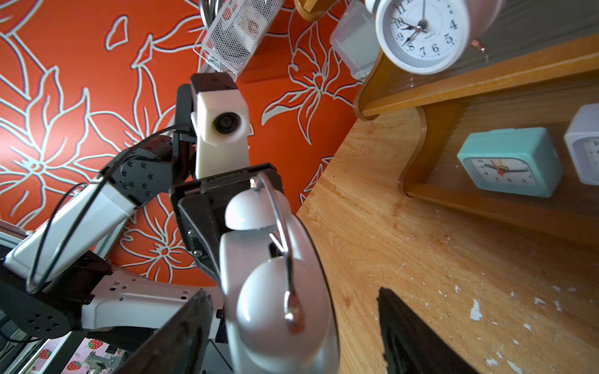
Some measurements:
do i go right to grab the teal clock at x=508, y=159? yes
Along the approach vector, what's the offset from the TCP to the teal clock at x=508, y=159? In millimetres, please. Something like 121 mm.
